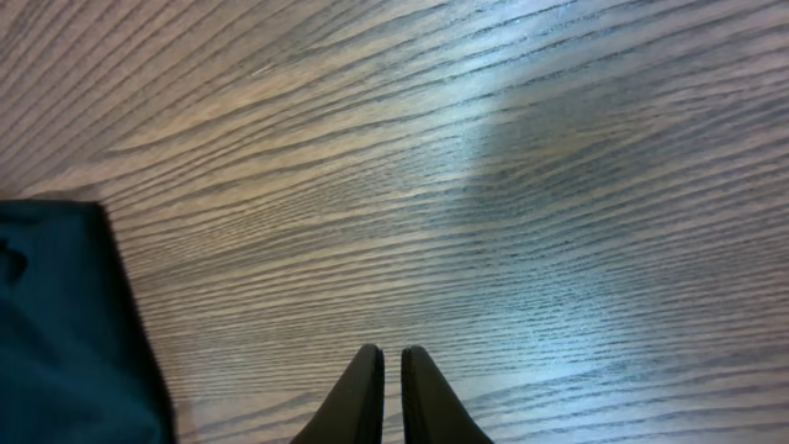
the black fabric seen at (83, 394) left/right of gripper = Left
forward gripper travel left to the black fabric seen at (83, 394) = 0.13 m
